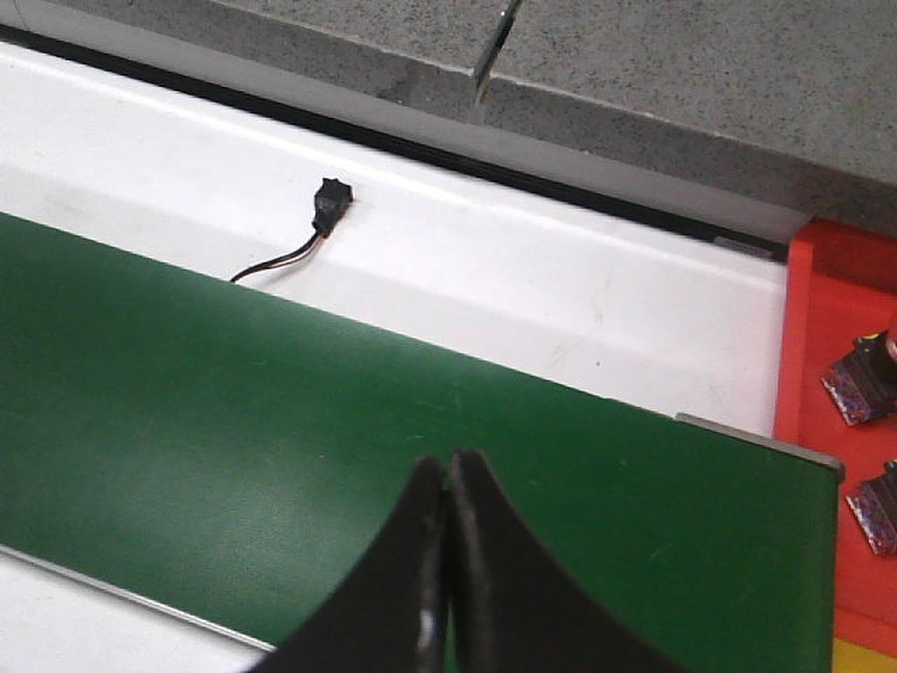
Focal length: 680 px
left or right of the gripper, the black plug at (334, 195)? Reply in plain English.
From the hand's current position, the black plug at (334, 195) is to the left.
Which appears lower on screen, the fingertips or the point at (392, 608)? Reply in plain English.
In the picture, the point at (392, 608) appears lower than the fingertips.
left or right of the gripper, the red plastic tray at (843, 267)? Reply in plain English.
From the hand's current position, the red plastic tray at (843, 267) is to the right.
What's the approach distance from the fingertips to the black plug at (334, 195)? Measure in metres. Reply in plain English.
The forward offset of the black plug at (334, 195) from the gripper's fingertips along the gripper's pointing direction is 0.353 metres.
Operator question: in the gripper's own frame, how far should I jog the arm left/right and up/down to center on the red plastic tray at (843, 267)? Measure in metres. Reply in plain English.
To line the gripper up with the red plastic tray at (843, 267) in its own frame, it should move 0.249 metres right and 0.049 metres down.
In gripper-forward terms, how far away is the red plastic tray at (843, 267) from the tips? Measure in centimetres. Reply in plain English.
To be level with the red plastic tray at (843, 267), the gripper must still advance 31.7 centimetres.
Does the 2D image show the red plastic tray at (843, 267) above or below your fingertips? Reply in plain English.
The red plastic tray at (843, 267) appears above the fingertips in the 2D image.
